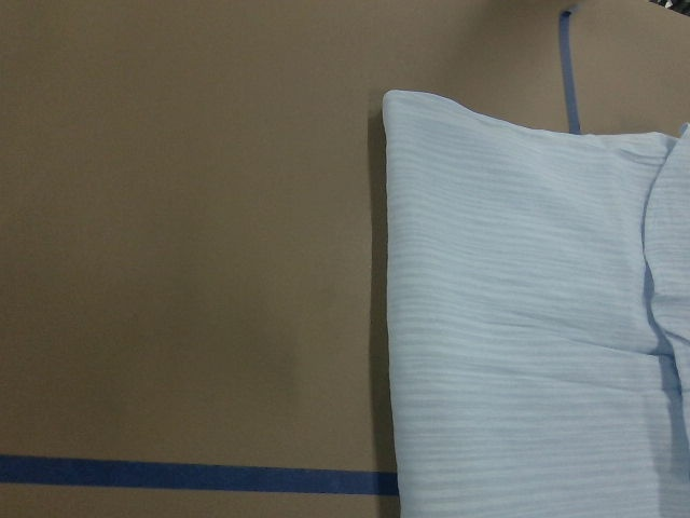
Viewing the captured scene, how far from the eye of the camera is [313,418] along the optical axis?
233mm

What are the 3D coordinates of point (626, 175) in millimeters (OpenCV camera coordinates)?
(197, -61, 351)

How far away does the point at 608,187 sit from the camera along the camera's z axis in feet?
1.13

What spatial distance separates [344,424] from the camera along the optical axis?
237 mm

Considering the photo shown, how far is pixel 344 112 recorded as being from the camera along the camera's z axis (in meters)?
0.30

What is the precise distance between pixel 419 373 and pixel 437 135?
0.14 meters

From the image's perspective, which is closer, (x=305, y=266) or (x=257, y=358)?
(x=257, y=358)

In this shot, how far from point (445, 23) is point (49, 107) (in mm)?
256

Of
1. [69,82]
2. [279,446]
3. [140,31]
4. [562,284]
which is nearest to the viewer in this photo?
[279,446]

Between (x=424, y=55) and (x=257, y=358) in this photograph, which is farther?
(x=424, y=55)

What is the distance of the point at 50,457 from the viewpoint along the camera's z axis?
0.644 ft

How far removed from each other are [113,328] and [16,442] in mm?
55

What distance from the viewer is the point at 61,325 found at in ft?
0.70

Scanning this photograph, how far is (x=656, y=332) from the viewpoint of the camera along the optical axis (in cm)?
31.1

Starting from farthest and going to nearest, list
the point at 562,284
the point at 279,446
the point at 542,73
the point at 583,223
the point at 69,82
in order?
the point at 542,73
the point at 583,223
the point at 562,284
the point at 69,82
the point at 279,446

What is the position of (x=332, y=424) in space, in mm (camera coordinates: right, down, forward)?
(-6, 76, 235)

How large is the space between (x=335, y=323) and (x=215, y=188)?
92 millimetres

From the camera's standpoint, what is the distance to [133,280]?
0.23 meters

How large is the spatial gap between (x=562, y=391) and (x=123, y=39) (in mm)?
304

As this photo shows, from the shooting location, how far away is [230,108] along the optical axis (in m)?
0.27

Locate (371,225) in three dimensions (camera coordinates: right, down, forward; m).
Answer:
(0.014, -0.020, 0.277)

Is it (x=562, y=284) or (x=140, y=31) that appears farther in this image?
(x=562, y=284)

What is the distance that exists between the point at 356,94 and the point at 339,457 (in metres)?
0.20
